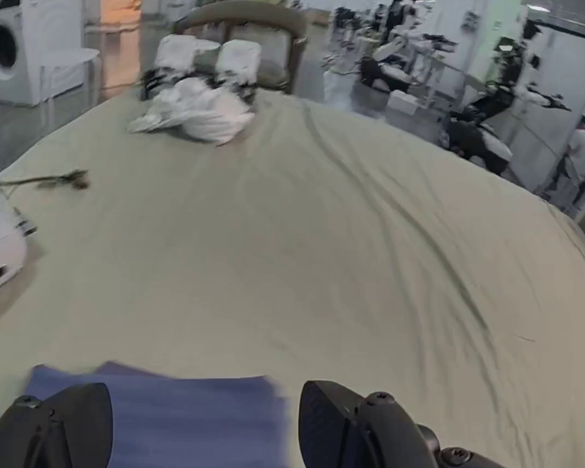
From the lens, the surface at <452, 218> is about 28.0 in away.
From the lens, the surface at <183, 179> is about 21.3 in away.
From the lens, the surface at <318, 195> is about 24.0 in away.
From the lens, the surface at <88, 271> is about 13.6 in away.
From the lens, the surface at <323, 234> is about 20.7 in away.
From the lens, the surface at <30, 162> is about 18.8 in away.
